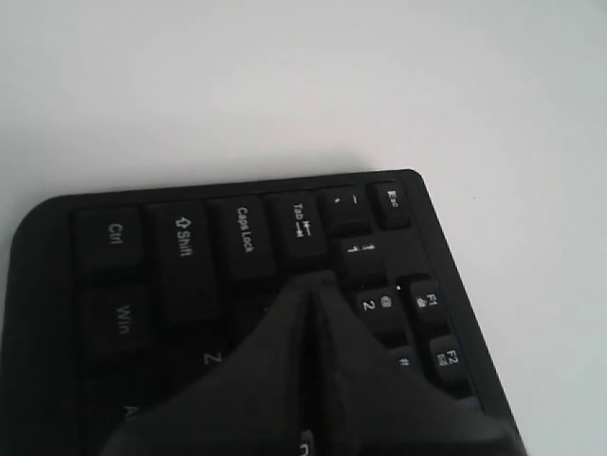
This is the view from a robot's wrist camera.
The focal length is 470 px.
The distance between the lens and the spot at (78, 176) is sixteen centimetres.
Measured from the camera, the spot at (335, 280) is fifteen centimetres away.
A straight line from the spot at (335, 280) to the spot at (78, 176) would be nine centimetres long.
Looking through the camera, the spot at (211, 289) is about fourteen centimetres away.
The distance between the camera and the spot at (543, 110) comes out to twenty-seven centimetres.
